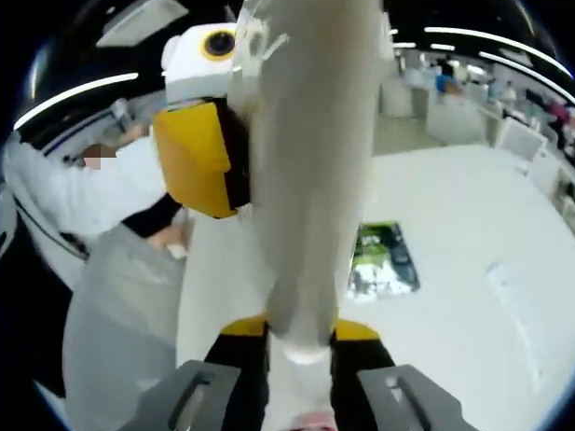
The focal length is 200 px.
Between the spot at pixel (415,111) and the spot at pixel (184,264), the lens is nearest to the spot at pixel (184,264).
As for the spot at pixel (414,79) and the spot at pixel (214,320), the farther away is the spot at pixel (414,79).
The depth gap between the spot at pixel (216,236) and the farther spot at pixel (396,147) is 1.59m.
